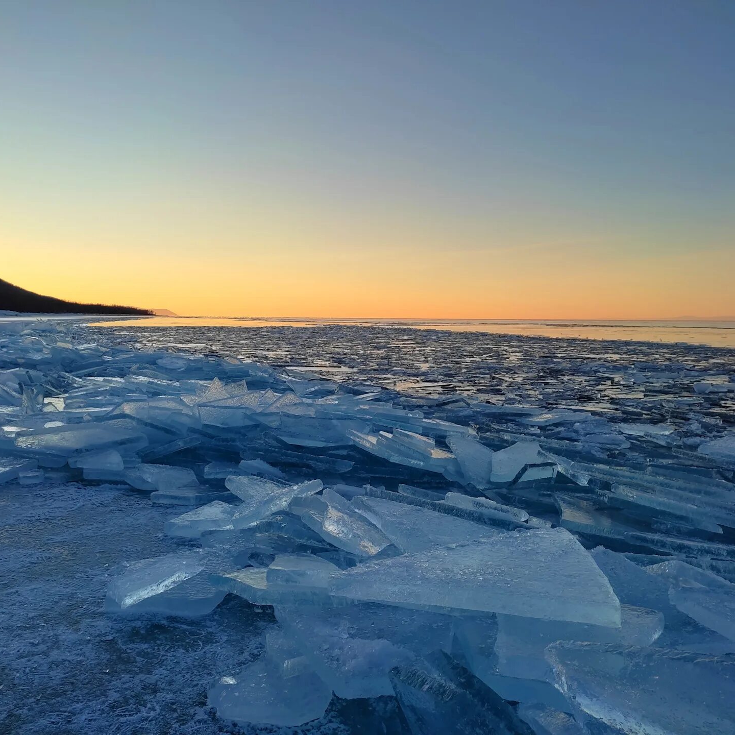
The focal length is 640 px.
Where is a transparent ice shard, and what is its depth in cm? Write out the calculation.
Location: (492, 579)
Endpoints: (333, 577), (609, 585)
Apparent span = √((609 − 333)² + (585 − 577)²) = 276 px
Physical span ≈ 55.0 cm
Distance from the camera = focal length × physical span ÷ apparent span = 640 × 55.0 ÷ 276 = 127.5 cm
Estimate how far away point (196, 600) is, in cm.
146.8
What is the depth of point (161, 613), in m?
1.46
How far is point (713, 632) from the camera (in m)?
1.30
